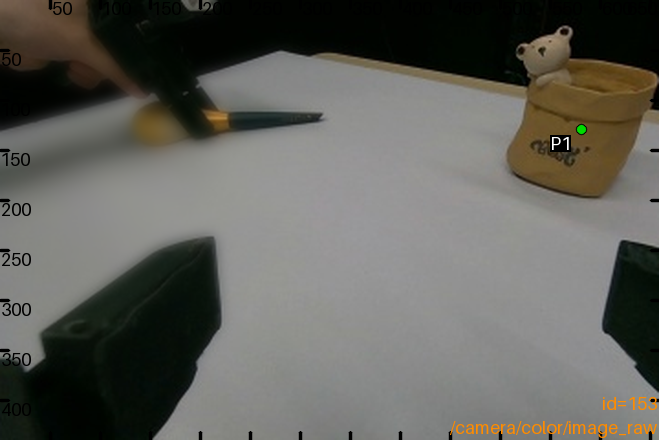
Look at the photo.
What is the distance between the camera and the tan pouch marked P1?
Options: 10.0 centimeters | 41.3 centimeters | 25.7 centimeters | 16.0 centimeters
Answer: 25.7 centimeters
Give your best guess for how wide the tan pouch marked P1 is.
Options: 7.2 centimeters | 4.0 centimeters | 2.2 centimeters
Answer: 7.2 centimeters
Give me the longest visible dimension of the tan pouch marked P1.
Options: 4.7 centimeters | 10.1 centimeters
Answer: 10.1 centimeters
